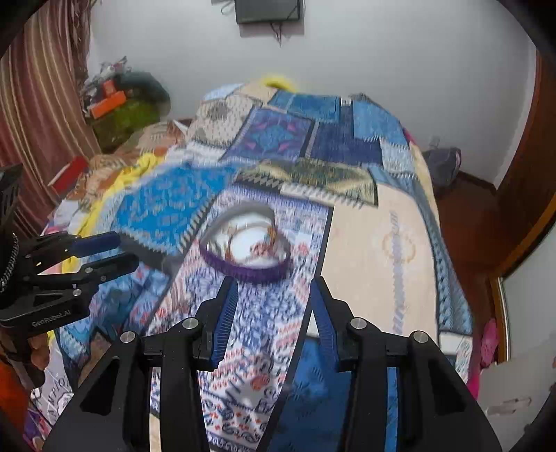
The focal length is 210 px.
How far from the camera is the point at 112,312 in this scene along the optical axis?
7.85 inches

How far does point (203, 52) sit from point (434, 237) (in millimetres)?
1653

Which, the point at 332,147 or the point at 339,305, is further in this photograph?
the point at 332,147

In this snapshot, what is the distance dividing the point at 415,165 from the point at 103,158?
4.326 feet

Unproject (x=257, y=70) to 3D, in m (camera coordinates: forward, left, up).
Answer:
(1.144, 0.088, 1.062)

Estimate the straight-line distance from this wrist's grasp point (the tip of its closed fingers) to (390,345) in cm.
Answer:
8.0

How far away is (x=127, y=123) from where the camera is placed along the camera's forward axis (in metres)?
1.185

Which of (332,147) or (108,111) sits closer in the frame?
(332,147)

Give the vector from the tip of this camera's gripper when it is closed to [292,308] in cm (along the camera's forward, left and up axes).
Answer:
(7.9, -2.1, -4.3)

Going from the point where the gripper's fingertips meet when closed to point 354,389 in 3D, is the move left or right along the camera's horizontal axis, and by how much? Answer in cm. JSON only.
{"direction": "right", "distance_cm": 2.2}

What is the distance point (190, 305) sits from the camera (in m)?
0.210

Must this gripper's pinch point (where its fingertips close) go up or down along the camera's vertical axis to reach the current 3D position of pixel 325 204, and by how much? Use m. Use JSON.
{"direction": "up", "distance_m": 0.073}

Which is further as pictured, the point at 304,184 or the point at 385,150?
the point at 385,150

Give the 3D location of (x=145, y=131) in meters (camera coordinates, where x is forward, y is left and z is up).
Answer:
(0.978, 0.713, 0.558)

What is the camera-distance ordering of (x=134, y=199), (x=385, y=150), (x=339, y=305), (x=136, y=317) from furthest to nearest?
1. (x=385, y=150)
2. (x=134, y=199)
3. (x=136, y=317)
4. (x=339, y=305)

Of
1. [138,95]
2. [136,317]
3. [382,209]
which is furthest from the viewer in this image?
[138,95]

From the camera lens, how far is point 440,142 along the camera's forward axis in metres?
1.138

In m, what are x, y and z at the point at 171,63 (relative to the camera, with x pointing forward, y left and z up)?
(1.139, 0.754, 1.263)

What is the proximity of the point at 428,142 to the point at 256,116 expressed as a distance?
1.386 meters

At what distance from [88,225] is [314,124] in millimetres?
709

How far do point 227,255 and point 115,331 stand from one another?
0.175 m

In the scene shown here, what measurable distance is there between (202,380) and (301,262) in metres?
0.169

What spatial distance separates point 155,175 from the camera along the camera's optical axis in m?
0.487

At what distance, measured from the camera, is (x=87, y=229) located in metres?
0.392

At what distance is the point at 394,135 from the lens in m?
0.549

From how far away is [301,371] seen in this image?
0.157 metres

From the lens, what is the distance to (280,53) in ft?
3.354
